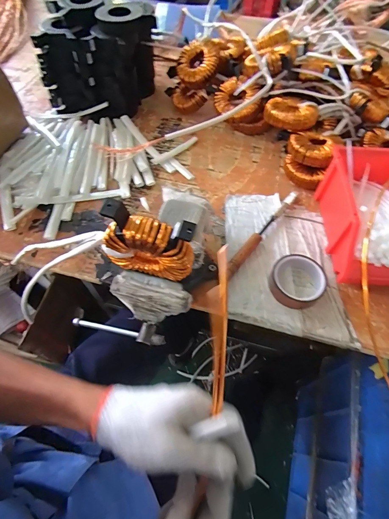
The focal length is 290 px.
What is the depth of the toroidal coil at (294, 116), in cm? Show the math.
Endpoints: (264, 108), (317, 120)
Actual size ≈ 12.1 cm
Apparent size = √((317 − 264)² + (120 − 108)²) = 54 px
Depth = focal length × actual size ÷ apparent size = 290 × 12.1 ÷ 54 = 65.0 cm
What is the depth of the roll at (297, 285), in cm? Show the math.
Endpoints: (268, 281), (327, 281)
Actual size ≈ 10.3 cm
Apparent size = 327 − 268 = 59 px
Depth = focal length × actual size ÷ apparent size = 290 × 10.3 ÷ 59 = 50.6 cm
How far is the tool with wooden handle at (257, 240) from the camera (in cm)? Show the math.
Endpoints: (295, 192), (227, 273)
Actual size ≈ 20.5 cm
Apparent size = √((295 − 227)² + (273 − 192)²) = 106 px
Depth = focal length × actual size ÷ apparent size = 290 × 20.5 ÷ 106 = 56.1 cm
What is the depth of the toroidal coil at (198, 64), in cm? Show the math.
Endpoints: (197, 40), (197, 89)
Actual size ≈ 11.9 cm
Apparent size = 89 − 40 = 49 px
Depth = focal length × actual size ÷ apparent size = 290 × 11.9 ÷ 49 = 70.4 cm
